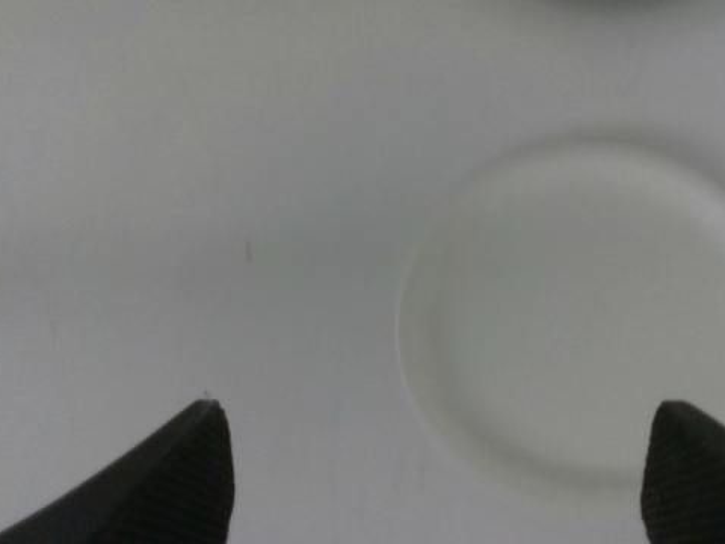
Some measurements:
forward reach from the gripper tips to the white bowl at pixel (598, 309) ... 0.21 meters
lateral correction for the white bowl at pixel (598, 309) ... right
